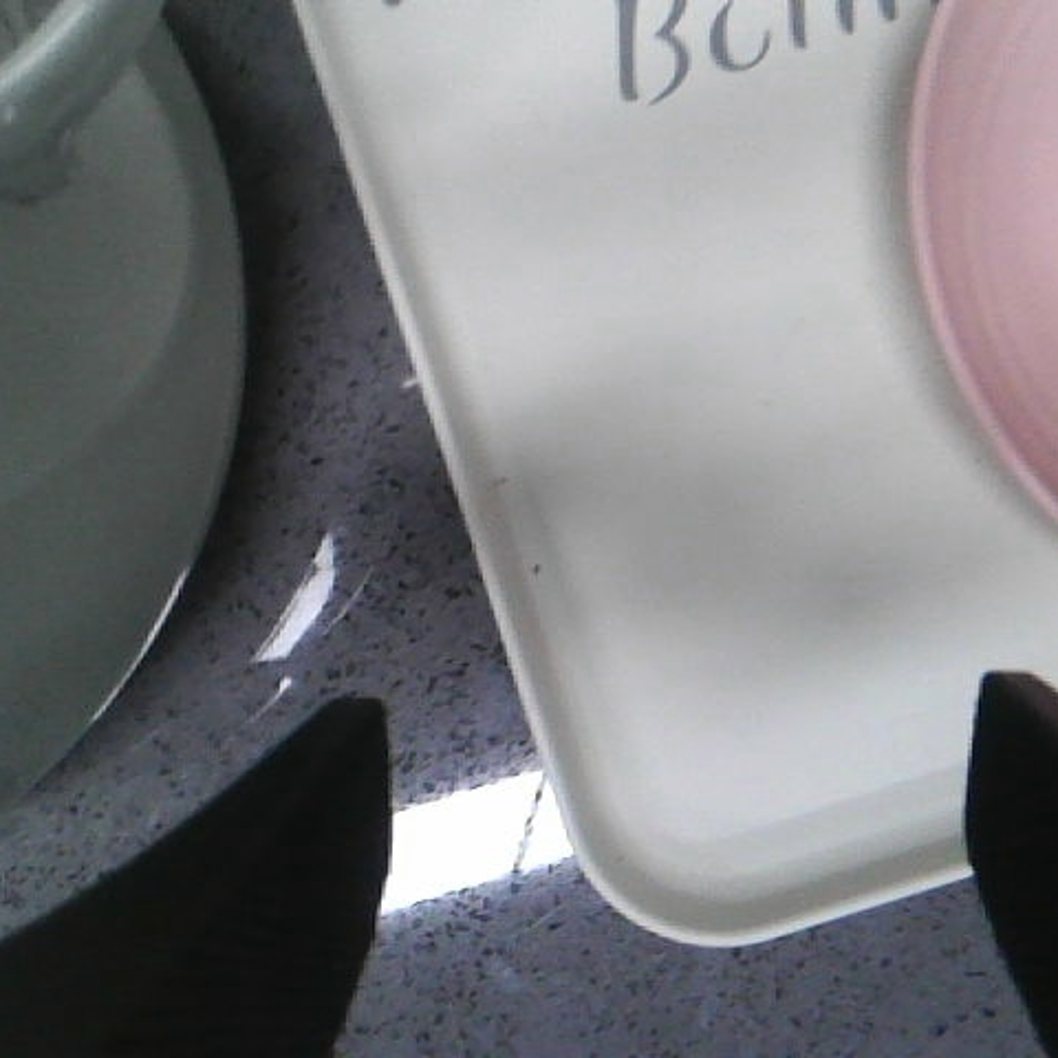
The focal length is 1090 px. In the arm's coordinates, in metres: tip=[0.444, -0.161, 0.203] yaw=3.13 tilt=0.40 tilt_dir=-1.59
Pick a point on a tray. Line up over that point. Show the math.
Tray: at (765, 556)
Going straight down, the gripper lands at: (659, 627)
Offset right in the image ≈ 0.023 m
Offset up in the image ≈ 0.016 m
Image right, in the arm's axes = (cos(yaw), sin(yaw)) = (cos(3.13), sin(3.13)) = (-1.000, 0.012)
Image up, in the arm's axes = (-sin(yaw), cos(yaw)) = (-0.012, -1.000)
Move = offset right × image right + offset up × image up = 0.023 × (-1.000, 0.012) + 0.016 × (-0.012, -1.000) = (-0.023, -0.016) m
Target = tip + move = (0.444, -0.161) + (-0.023, -0.016) = (0.421, -0.177) m
Distance to move = √((-0.023)² + (-0.016)²) = 0.028 m
Already lined up (within 0.02 m)? 0.028 ≥ 0.02, so no
